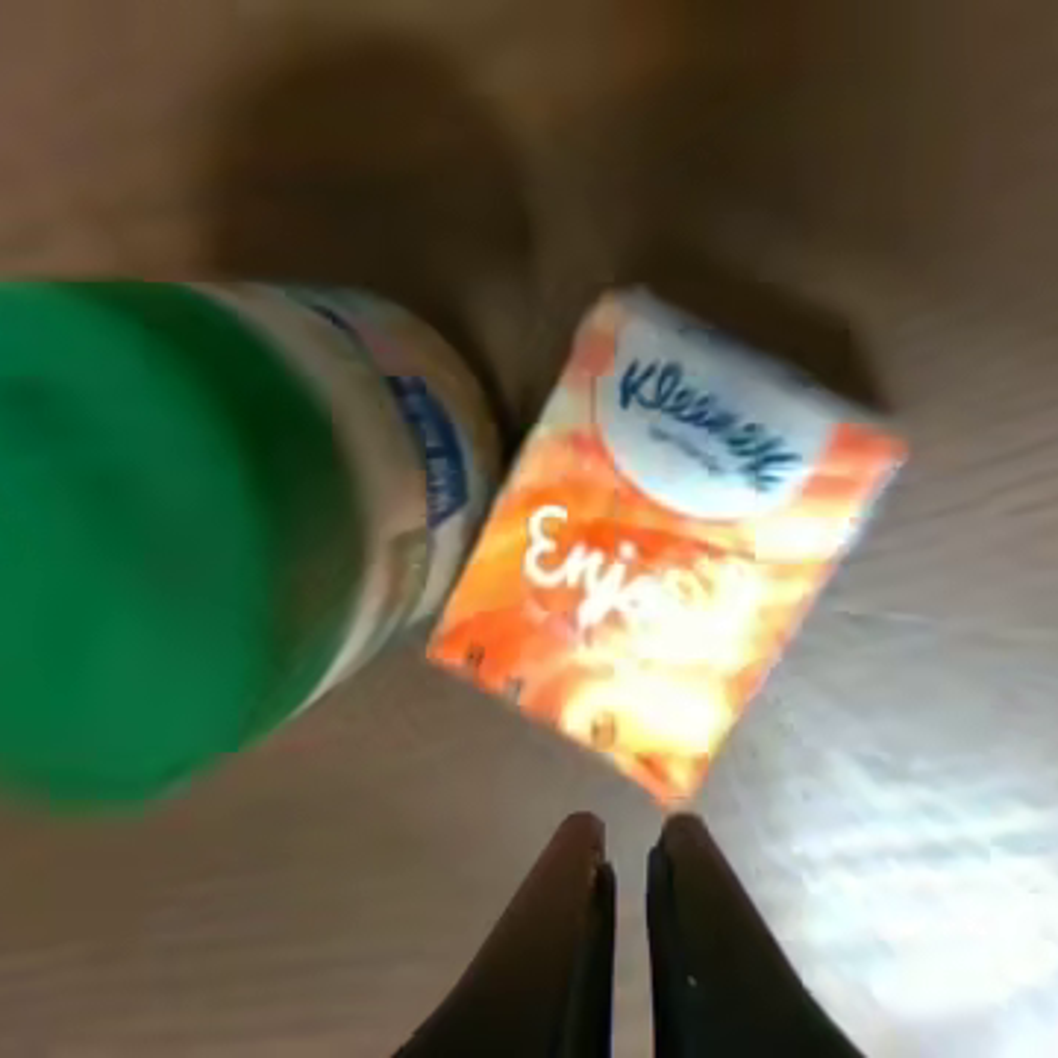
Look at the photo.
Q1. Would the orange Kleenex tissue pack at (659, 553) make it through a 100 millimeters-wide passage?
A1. yes

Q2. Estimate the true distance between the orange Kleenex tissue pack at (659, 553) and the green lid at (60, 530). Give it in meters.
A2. ~0.080 meters

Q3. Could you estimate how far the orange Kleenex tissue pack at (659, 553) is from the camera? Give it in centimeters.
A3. ~14.7 centimeters

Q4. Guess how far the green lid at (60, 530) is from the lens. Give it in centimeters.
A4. ~10.7 centimeters

